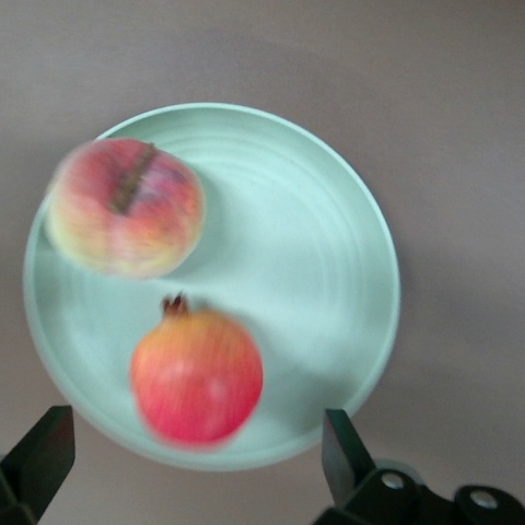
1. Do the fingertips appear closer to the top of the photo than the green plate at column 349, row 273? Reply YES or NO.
NO
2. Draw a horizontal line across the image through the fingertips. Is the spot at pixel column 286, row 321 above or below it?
above
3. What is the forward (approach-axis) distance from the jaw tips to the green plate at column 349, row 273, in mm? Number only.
103
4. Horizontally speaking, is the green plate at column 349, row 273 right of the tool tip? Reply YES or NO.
YES
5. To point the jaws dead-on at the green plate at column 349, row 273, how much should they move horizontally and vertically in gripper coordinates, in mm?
86 to the right, 42 up
